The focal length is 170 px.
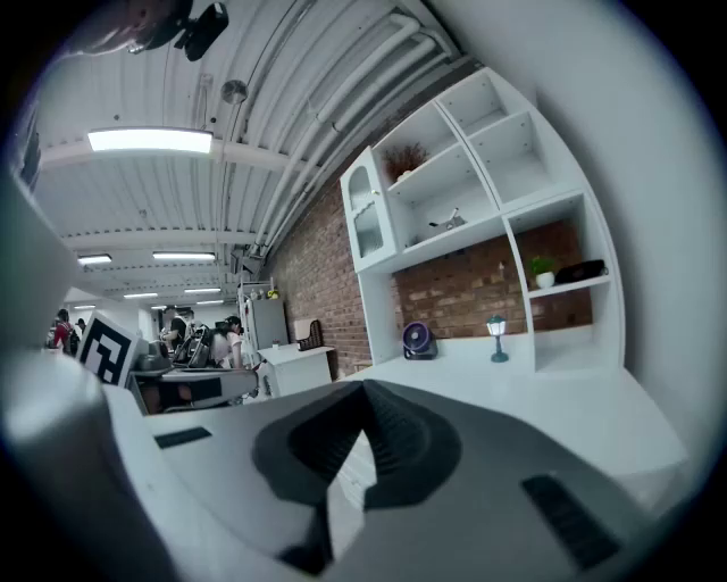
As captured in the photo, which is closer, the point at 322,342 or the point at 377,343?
the point at 377,343

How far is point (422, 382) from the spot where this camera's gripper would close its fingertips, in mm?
601

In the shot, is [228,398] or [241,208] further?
[241,208]

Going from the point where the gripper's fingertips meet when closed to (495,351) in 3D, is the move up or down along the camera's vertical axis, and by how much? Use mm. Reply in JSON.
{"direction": "down", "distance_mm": 200}

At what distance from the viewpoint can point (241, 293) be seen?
295.8cm

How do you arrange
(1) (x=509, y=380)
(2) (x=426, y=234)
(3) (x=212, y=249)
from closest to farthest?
(1) (x=509, y=380) < (2) (x=426, y=234) < (3) (x=212, y=249)

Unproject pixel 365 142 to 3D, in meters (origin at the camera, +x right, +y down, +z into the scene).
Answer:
(0.027, -1.344, 1.248)

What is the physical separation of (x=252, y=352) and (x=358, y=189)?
290.7cm

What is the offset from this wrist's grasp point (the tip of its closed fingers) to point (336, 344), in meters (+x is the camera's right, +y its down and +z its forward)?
(-0.248, 0.470, 1.565)

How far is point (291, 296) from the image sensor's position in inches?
100.80

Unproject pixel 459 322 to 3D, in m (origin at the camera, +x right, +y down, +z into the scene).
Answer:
(0.506, 0.153, 0.817)

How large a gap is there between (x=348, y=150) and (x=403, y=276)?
137.0cm

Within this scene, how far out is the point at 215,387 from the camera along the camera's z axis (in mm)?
123

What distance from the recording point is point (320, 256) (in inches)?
72.03

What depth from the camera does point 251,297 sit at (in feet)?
8.299

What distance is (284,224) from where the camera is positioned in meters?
2.299

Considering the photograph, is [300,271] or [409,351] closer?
[409,351]

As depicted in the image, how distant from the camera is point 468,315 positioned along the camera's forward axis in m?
0.781

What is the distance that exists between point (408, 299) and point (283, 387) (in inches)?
51.48

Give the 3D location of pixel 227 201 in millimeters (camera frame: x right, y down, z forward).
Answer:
(-2013, -1365, 2004)

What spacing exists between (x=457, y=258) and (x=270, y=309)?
2.702 metres

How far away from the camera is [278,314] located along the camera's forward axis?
266.5 centimetres

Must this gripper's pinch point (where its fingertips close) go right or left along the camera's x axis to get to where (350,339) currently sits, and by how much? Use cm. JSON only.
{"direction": "left", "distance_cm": 9.9}

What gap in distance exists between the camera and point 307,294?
83.49 inches

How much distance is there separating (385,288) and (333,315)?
829mm

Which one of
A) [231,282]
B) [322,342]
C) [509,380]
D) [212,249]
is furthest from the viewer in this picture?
[231,282]

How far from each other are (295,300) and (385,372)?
2004 millimetres
